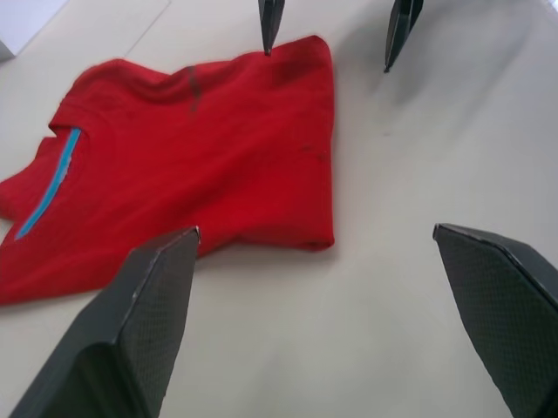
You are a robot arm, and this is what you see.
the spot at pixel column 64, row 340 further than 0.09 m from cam no
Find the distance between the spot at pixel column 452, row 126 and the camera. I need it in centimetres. 18.3 cm
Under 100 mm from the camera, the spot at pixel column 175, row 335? yes
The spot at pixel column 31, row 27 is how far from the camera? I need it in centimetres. 47.3 cm
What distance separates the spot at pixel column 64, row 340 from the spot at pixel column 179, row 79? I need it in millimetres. 268 mm
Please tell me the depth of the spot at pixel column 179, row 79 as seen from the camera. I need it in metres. 0.285 m
